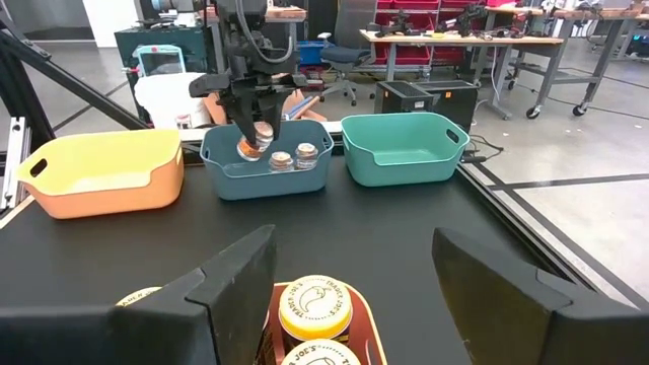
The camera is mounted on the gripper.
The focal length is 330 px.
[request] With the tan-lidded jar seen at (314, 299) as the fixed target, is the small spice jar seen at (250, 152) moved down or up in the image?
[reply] down
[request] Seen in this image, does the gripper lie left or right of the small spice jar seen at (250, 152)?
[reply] right
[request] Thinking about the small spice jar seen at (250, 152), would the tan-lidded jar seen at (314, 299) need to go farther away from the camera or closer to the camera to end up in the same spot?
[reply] farther
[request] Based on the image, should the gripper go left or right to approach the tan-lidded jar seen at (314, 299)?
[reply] left
